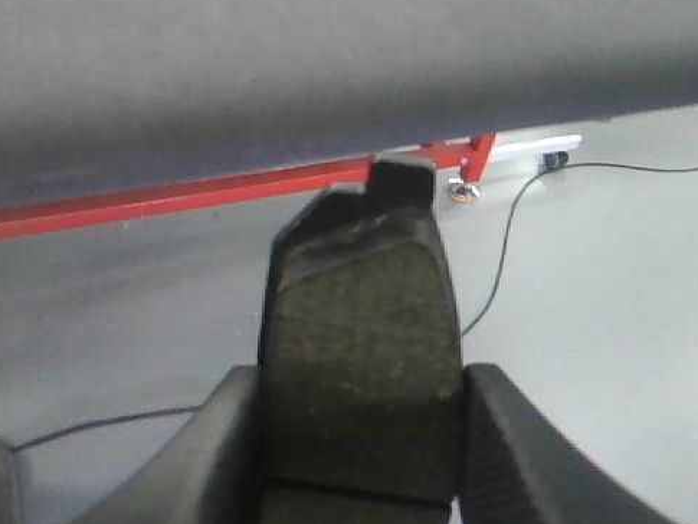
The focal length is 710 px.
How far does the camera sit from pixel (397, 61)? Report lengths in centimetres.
I'd say 62.7cm.
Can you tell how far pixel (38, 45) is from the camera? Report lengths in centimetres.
Close to 56.2cm.
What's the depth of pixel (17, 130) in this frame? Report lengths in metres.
It's about 0.521m away.
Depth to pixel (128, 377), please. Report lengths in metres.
That's 1.337m.
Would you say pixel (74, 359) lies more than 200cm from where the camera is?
No
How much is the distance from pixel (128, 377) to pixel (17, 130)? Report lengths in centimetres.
~88.9cm
